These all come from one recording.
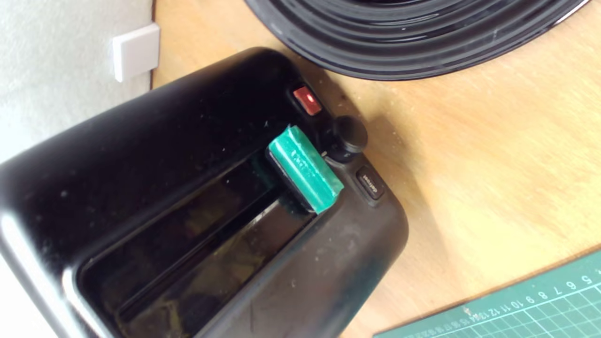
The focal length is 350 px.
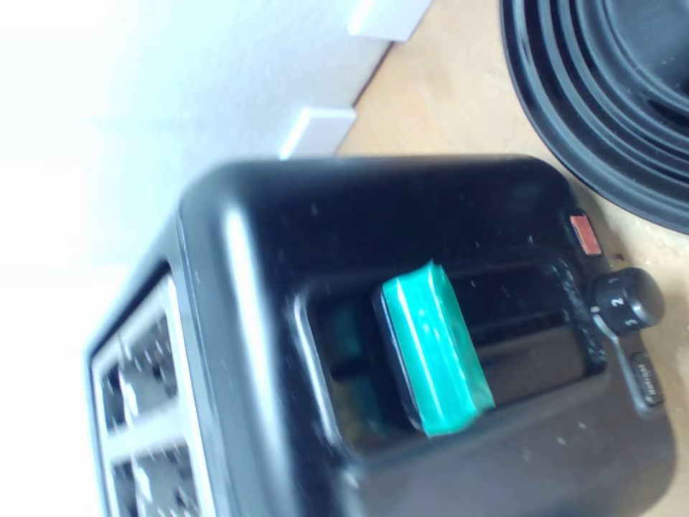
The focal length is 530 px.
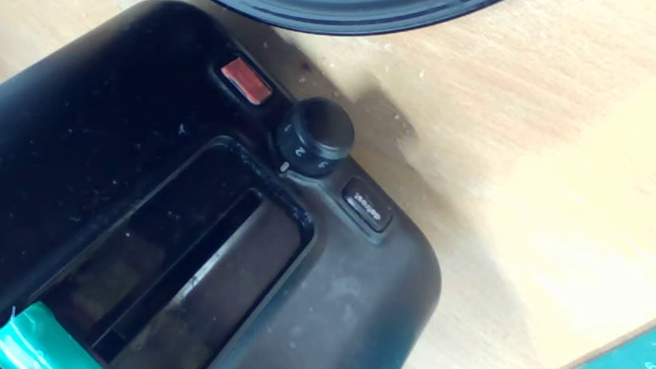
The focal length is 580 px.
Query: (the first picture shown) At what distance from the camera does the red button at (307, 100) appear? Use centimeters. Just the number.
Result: 29.0
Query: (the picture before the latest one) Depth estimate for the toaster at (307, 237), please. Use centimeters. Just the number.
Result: 21.0
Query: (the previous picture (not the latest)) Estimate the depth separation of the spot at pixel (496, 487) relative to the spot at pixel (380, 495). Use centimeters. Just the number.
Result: 3.1
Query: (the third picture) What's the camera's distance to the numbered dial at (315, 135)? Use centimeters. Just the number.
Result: 27.5
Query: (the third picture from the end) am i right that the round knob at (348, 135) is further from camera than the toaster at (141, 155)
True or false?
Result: True
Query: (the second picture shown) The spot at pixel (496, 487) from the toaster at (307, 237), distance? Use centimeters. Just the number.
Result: 12.6
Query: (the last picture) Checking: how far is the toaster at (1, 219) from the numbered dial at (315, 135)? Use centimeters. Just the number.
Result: 14.0
